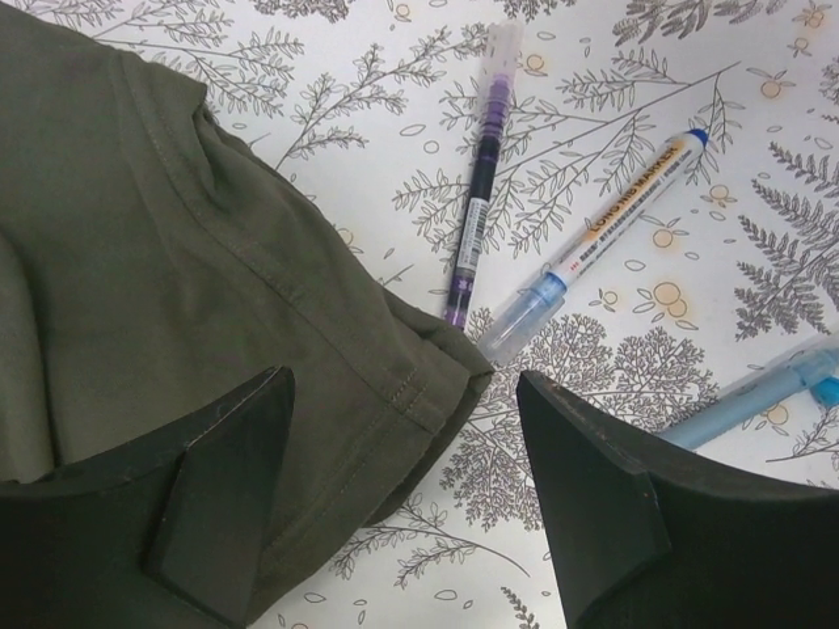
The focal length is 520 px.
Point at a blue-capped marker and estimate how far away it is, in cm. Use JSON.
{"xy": [534, 308], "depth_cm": 20.7}
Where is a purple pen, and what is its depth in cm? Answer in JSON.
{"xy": [505, 36], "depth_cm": 22.4}
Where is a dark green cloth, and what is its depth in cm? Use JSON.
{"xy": [171, 269], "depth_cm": 18.6}
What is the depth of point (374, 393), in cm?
17.1
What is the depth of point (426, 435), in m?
0.171
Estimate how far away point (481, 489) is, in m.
0.206
